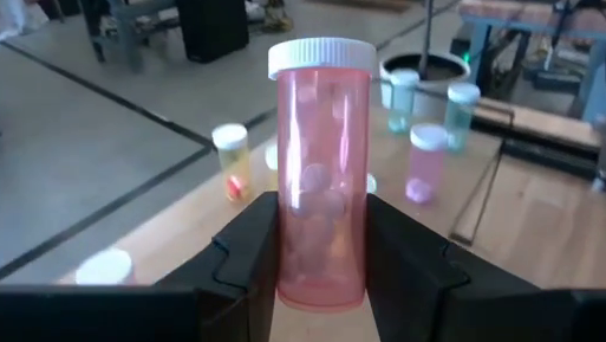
(1) Measure the width of the pink medicine bottle near (319,66) from the image.
Solution: It's about 2.2 cm across.
(2) How long is the pink medicine bottle near (319,66), as best you can tell?
Solution: close to 6.5 cm
